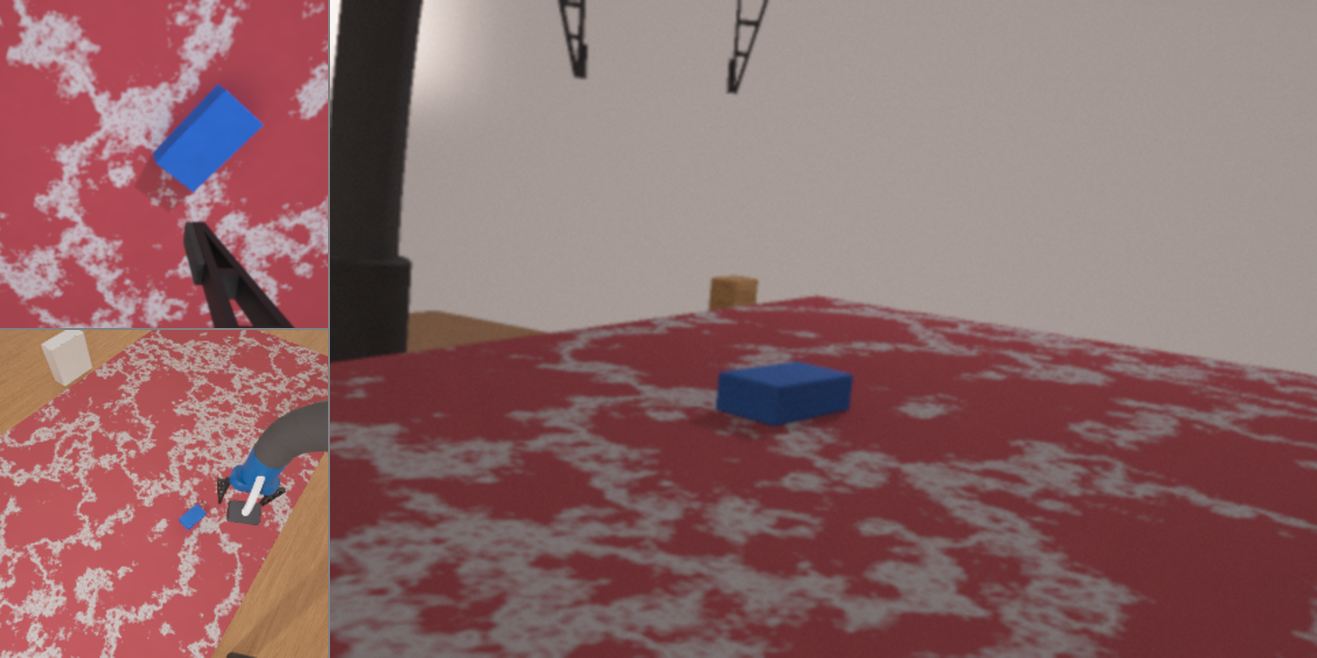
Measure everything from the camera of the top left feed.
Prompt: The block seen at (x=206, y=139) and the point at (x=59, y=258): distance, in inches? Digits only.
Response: 7.1

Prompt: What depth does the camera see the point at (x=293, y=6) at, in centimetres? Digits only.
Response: 26.5

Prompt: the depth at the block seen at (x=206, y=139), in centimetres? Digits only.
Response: 27.3

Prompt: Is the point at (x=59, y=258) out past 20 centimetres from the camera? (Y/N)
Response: Y

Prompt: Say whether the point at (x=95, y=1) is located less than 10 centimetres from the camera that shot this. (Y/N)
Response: N

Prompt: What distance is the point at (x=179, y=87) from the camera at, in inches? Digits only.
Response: 10.9

